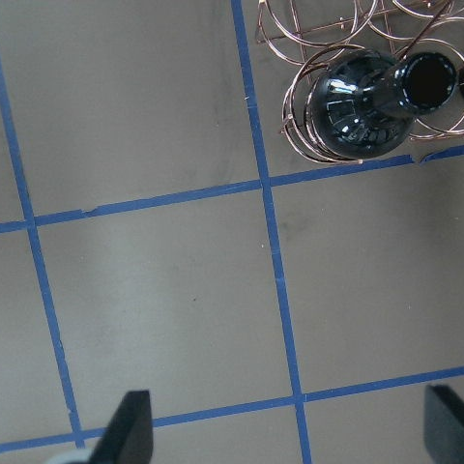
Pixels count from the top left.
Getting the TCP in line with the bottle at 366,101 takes 5.6cm to the right and 12.6cm up.
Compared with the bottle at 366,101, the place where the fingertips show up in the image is lower.
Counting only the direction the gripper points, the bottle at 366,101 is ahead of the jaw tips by 11.8cm.
